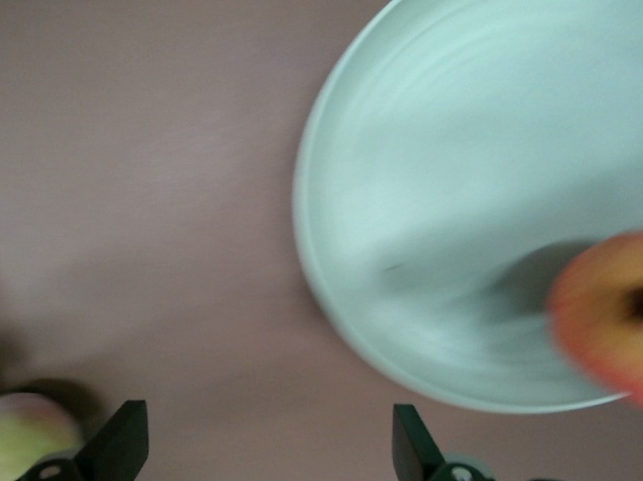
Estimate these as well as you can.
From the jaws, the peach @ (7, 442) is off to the left as seen in the photo.
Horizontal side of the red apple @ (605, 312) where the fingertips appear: left
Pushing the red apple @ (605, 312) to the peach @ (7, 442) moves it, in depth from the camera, farther
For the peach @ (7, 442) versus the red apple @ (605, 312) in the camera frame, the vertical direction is down.
